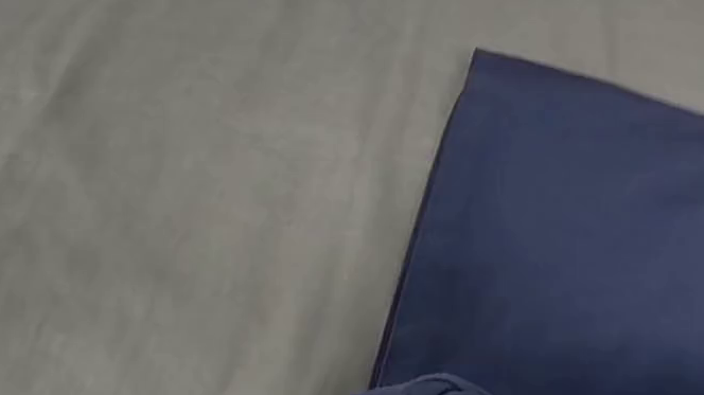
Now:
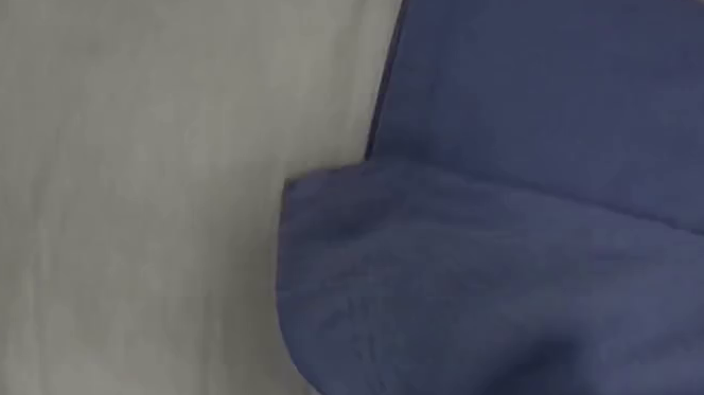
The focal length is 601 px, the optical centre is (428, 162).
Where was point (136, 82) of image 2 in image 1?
out of view
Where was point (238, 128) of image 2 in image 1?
out of view
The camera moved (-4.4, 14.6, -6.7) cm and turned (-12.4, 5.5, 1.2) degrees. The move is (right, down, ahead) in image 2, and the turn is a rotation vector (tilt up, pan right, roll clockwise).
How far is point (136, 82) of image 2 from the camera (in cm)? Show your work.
Match in image 1: out of view, so can't triangulate
Estimated depth ≈ 23.1 cm
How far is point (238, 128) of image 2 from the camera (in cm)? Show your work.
Match in image 1: out of view, so can't triangulate
Estimated depth ≈ 22.8 cm
